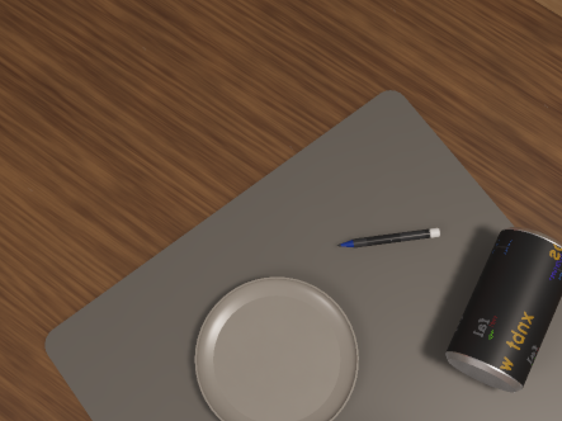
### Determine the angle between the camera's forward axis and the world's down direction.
about 15 degrees

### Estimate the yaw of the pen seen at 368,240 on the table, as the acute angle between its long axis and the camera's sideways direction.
about 8 degrees

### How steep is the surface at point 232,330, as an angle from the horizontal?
about 0 degrees

